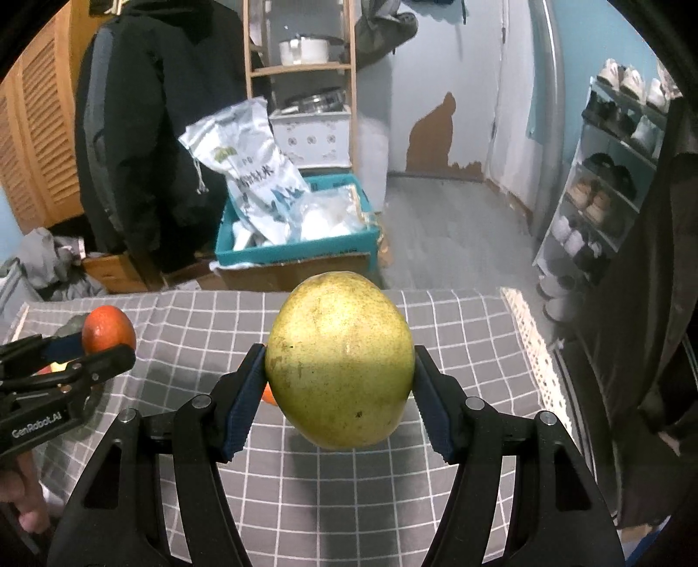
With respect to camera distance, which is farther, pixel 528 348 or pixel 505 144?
pixel 505 144

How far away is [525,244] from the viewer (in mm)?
1112

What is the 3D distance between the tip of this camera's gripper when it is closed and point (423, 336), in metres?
0.26

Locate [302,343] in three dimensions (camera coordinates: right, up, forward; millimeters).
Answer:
(-13, -22, 94)

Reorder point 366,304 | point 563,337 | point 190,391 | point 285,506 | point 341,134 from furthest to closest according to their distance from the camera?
point 563,337
point 341,134
point 190,391
point 285,506
point 366,304

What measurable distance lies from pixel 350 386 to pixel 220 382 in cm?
4.7

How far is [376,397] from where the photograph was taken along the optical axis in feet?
0.29

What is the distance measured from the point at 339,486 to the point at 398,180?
1607mm

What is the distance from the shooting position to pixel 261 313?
0.38 meters

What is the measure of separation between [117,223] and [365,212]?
675 millimetres

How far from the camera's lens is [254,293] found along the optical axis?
1.279 ft

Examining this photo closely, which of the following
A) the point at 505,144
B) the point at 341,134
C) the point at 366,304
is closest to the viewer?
the point at 366,304

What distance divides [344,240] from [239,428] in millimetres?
490

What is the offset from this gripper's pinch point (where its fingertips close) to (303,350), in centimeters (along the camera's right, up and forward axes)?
(-1.3, 1.2, -3.6)

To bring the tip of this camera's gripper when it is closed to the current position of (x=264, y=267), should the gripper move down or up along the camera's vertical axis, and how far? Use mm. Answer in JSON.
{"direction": "up", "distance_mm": 67}

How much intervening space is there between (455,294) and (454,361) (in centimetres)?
10.2

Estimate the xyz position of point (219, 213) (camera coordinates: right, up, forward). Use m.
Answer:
(-0.309, 0.179, 0.640)

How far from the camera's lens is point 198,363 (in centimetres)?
32.7

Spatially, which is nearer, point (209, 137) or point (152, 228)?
point (209, 137)

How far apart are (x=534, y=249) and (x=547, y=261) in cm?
16.3

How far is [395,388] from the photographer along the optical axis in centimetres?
9.3

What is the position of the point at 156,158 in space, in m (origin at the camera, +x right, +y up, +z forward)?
(-0.432, 0.295, 0.487)

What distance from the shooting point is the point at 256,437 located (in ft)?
0.88

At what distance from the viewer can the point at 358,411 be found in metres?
0.09

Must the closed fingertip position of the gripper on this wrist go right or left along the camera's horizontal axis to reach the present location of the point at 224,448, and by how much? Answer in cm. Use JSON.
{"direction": "left", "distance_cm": 3.3}

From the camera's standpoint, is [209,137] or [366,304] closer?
[366,304]

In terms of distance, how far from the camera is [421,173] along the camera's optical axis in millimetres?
1585
